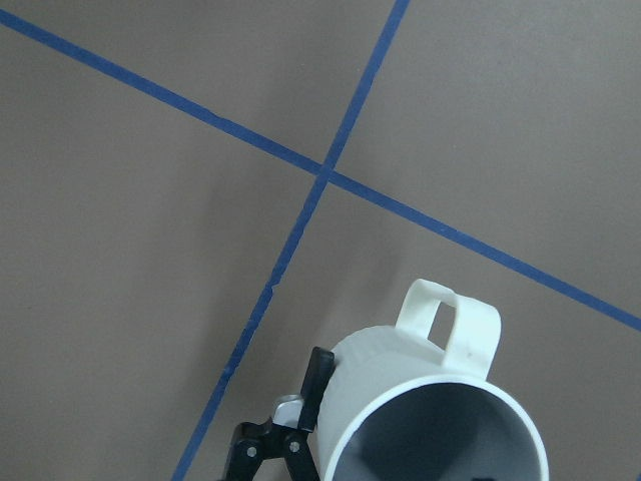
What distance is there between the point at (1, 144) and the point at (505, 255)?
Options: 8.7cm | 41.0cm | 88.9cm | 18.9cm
41.0cm
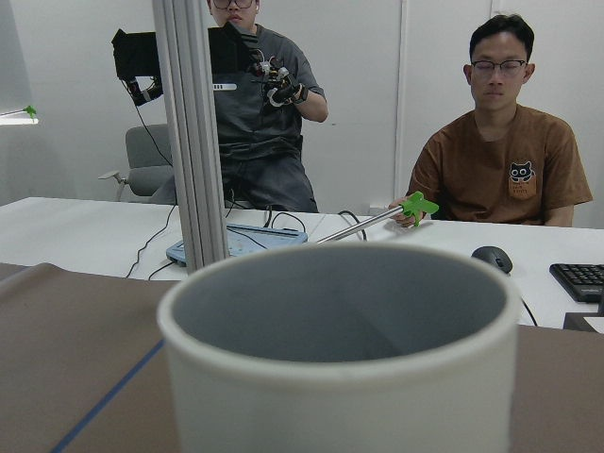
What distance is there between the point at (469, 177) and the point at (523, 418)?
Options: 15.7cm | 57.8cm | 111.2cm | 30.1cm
111.2cm
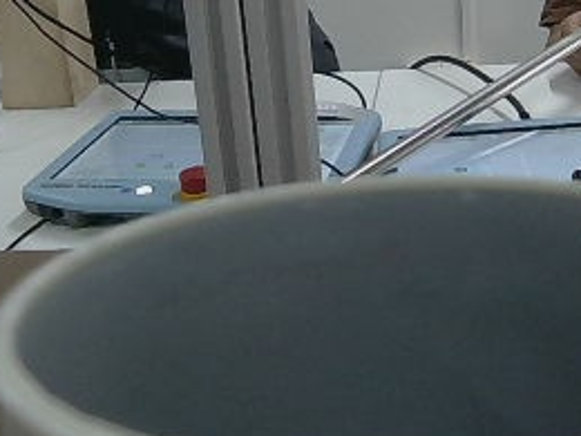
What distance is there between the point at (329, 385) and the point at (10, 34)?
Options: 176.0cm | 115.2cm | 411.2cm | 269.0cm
115.2cm
